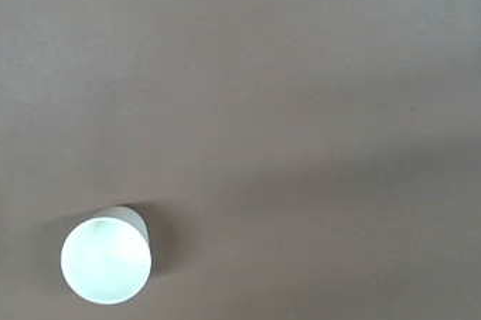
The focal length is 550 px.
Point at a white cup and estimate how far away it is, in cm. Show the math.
Pixel: (105, 258)
Edges: (106, 210), (106, 303)
Apparent size = 303 - 210 = 93 px
Actual size: about 8.1 cm
Depth = focal length * actual size / apparent size = 550 * 8.1 / 93 = 47.9 cm
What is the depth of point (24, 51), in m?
0.52
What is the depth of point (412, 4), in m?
0.52
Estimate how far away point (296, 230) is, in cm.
55.2
